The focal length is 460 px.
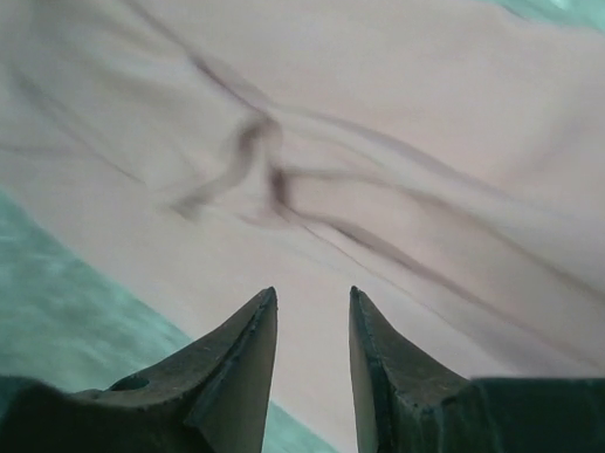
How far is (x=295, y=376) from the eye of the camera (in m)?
0.262

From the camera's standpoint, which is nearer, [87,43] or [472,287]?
[472,287]

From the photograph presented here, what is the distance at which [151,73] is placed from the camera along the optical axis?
0.278 metres

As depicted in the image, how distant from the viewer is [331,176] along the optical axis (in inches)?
9.34

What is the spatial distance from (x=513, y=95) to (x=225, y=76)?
0.151m

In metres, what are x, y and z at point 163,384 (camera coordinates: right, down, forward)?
(-0.023, 0.026, 0.076)

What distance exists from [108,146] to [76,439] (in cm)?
27.7

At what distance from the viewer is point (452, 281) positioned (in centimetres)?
21.6

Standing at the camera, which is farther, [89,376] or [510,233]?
[89,376]

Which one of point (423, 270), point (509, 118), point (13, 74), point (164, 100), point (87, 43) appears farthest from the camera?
point (13, 74)

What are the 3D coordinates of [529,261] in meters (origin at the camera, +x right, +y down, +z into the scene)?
(0.103, 0.016, 0.201)

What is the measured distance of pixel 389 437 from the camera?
0.065 m

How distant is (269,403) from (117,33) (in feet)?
0.788

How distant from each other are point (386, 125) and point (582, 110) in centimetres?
8.5

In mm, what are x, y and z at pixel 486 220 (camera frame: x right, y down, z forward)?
(84, -3, 207)

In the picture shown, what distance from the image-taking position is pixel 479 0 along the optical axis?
20.3 cm

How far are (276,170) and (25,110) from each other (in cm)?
19.4

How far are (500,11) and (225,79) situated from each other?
0.144 meters

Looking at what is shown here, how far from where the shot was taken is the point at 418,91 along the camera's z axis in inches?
8.54

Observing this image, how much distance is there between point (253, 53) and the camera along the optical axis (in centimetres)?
25.2

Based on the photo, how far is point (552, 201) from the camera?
7.68 inches

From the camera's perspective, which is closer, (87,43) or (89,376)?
(87,43)

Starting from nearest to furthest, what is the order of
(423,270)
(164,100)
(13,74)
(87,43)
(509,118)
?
(509,118) < (423,270) < (164,100) < (87,43) < (13,74)
